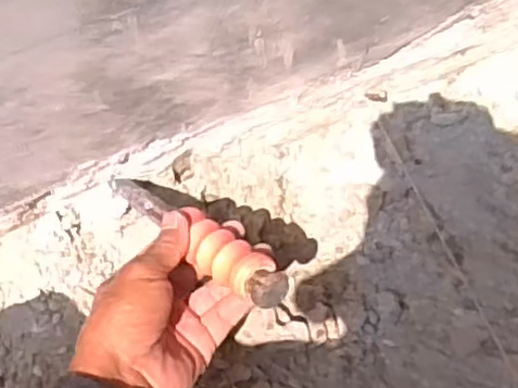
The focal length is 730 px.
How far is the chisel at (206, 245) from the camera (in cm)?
50.6
